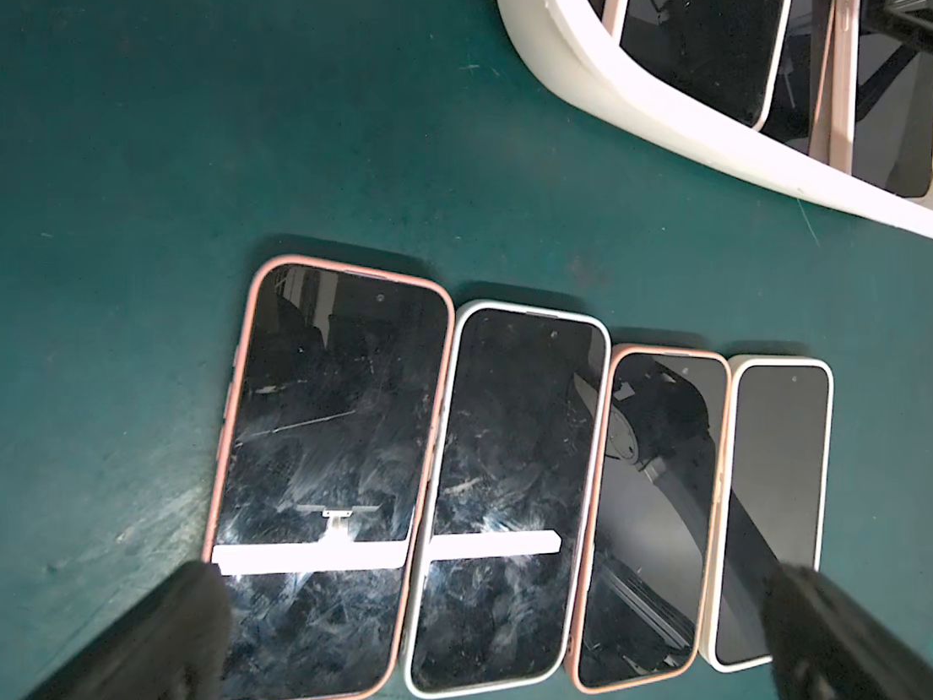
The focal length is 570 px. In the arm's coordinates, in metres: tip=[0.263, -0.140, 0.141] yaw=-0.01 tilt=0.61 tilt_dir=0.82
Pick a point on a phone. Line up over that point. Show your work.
Phone: at (329, 433)
Going straight down, the gripper lands at: (353, 415)
Gap right in the image: about -0.008 m
Gap up in the image: about -0.005 m
Image right, in the arm's axes = (cos(yaw), sin(yaw)) = (cos(-0.01), sin(-0.01)) = (1.000, -0.010)
Image up, in the arm's axes = (-sin(yaw), cos(yaw)) = (0.010, 1.000)
Move = gap right * image right + gap up * image up = -0.008 * (1.000, -0.010) + (-0.005) * (0.010, 1.000) = (-0.008, -0.005) m
Goal = tip + move = (0.263, -0.140) + (-0.008, -0.005) = (0.255, -0.145) m
Length of the move = sqrt((-0.008)^2 + (-0.005)^2) = 0.009 m
Already lined up (within 0.02 m)? 0.009 < 0.02, so yes
